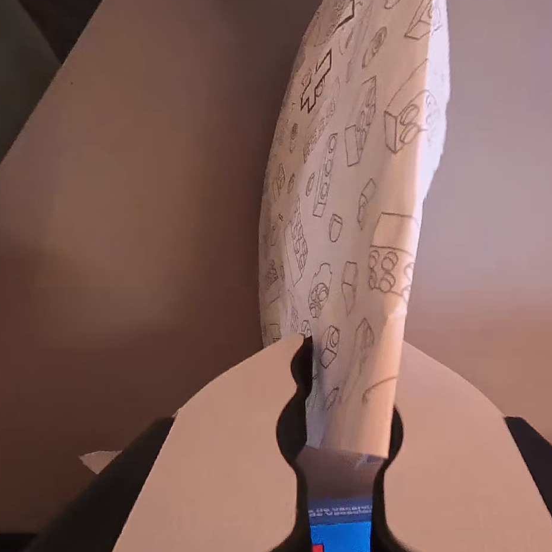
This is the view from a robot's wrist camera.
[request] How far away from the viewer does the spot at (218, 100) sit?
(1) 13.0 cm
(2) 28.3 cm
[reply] (2) 28.3 cm
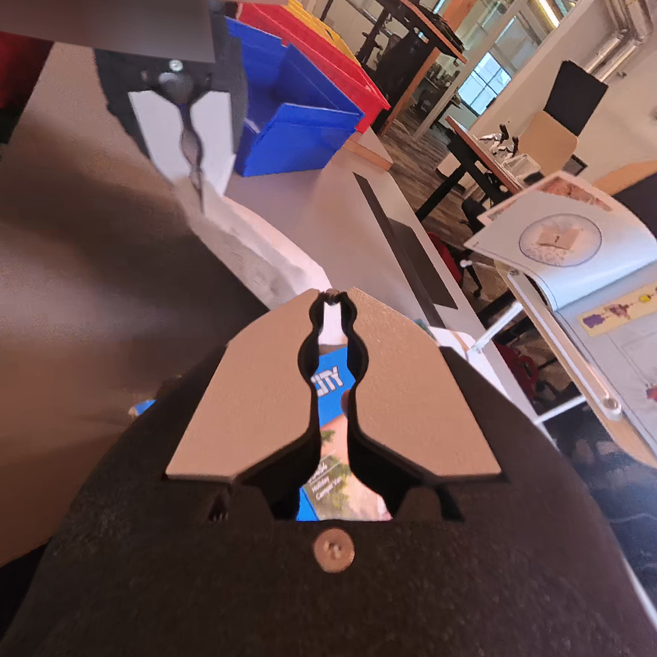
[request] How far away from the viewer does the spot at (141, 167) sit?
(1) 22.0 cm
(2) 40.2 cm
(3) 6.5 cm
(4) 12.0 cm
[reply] (2) 40.2 cm
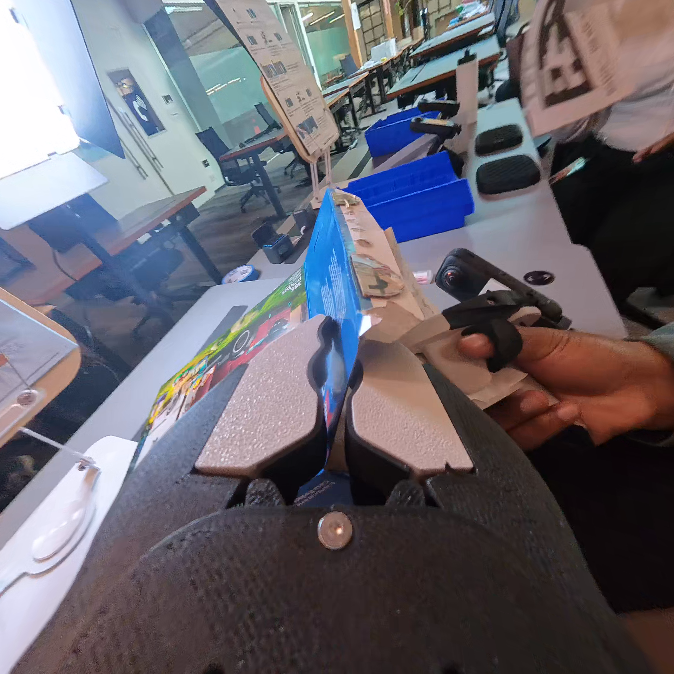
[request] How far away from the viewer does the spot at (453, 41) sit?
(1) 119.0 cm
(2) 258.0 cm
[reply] (2) 258.0 cm
